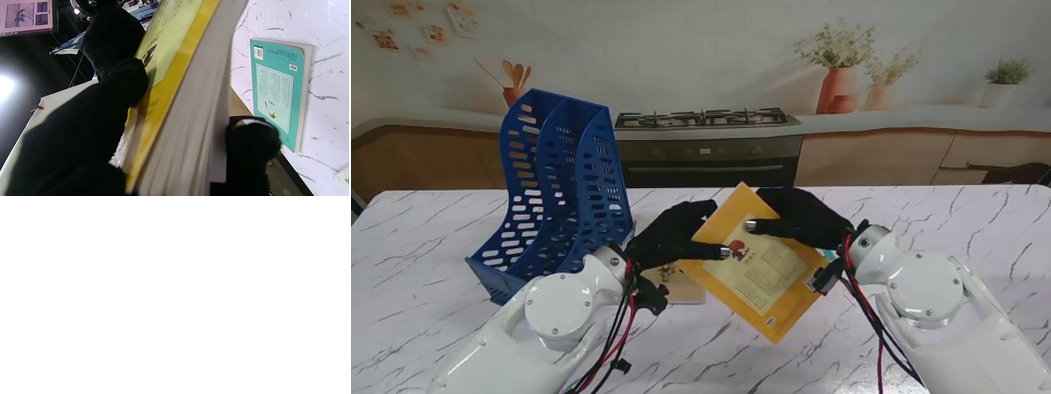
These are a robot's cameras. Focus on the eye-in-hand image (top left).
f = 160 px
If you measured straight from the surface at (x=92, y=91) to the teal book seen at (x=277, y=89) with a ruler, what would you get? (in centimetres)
34.2 cm
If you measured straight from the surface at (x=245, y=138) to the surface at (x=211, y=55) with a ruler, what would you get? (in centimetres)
3.9 cm
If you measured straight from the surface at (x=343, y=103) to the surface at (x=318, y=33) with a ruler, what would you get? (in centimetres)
9.6 cm
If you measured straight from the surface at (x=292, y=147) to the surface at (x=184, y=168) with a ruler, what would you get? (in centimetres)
35.4 cm
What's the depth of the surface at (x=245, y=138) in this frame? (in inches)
2.6 in
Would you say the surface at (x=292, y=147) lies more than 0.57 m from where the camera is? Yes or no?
No
